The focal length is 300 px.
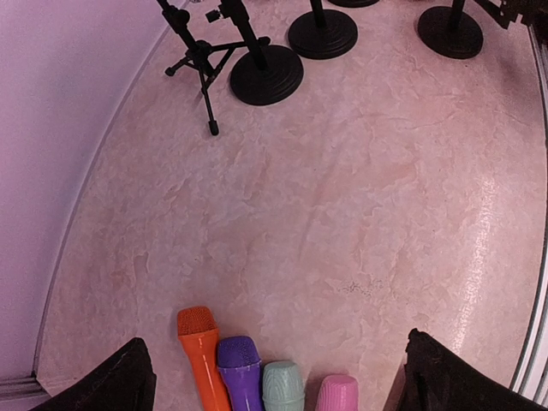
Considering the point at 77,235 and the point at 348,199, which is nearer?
the point at 348,199

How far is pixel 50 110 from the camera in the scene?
0.39 meters

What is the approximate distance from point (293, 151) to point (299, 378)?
27.1cm

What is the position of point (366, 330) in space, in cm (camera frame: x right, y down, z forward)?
(10.0, 13.5, 30.2)

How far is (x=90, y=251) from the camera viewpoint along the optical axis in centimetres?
43.1

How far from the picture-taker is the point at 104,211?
1.460ft

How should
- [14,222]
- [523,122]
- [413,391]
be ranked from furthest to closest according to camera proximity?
[14,222] → [523,122] → [413,391]

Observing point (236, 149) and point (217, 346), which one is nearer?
point (217, 346)

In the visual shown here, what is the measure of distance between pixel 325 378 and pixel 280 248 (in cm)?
15.7

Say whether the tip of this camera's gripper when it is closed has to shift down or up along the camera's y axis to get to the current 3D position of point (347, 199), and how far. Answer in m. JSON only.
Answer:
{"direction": "up", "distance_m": 0.059}

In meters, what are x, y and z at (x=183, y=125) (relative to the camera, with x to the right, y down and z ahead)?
(-0.142, -0.126, 0.447)

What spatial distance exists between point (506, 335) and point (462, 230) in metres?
0.14

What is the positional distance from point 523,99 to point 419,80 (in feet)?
0.55

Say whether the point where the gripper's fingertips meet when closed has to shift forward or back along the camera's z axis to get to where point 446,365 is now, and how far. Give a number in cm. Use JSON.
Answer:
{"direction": "back", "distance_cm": 2.7}

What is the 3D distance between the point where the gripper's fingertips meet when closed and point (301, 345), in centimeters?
24.6

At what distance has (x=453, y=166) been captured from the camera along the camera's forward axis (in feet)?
1.06

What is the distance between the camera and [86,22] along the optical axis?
393mm

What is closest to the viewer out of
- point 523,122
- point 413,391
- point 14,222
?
point 413,391

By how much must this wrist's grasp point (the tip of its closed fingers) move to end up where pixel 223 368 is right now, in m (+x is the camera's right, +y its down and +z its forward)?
(-0.056, 0.121, 0.192)

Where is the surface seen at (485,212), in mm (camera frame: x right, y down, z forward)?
(250, 8, 299)

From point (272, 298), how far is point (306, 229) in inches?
3.51

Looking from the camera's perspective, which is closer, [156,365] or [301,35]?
[156,365]

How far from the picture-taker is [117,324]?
38.2 cm

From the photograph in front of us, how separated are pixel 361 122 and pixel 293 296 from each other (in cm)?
23.3

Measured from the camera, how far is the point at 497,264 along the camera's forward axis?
0.28m

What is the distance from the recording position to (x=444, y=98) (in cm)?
35.0

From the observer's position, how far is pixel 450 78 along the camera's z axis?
35.6 centimetres
